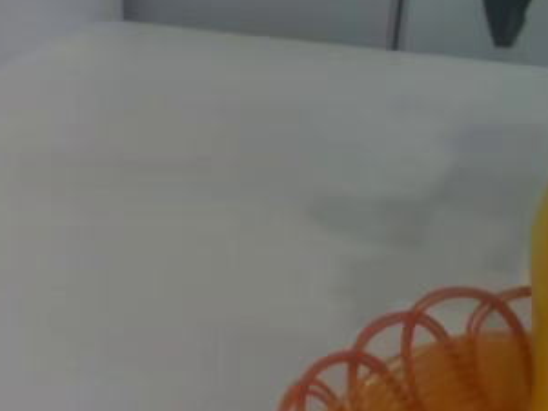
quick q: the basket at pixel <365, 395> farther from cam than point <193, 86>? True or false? False.
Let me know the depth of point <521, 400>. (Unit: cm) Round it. It's roughly 39 centimetres from the lens.
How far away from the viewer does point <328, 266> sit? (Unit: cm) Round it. Estimated at 52 centimetres.
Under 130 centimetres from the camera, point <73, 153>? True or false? True.
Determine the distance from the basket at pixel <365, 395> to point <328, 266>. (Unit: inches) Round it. That's roughly 6 inches.
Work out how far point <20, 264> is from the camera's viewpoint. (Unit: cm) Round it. Approximately 50 centimetres.
